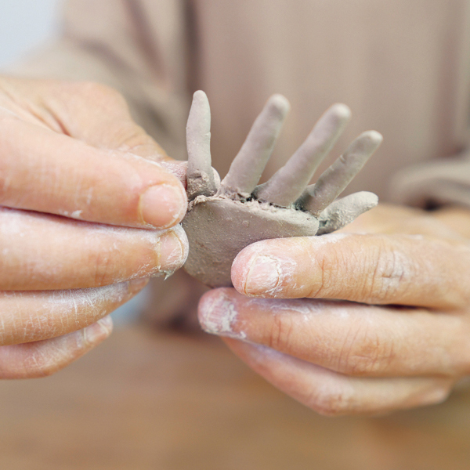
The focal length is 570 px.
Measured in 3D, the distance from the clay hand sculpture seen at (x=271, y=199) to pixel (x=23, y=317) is 82 mm.
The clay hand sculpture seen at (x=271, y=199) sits 166 mm from the camera.
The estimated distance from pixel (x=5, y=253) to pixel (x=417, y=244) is 135 mm.
